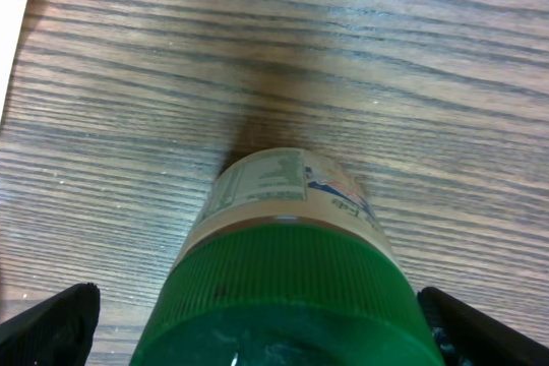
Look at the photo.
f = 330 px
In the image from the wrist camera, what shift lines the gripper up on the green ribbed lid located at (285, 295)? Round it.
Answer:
0.01 m to the right and 0.03 m up, roughly.
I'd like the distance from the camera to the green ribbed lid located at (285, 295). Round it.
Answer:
Approximately 0.06 m.
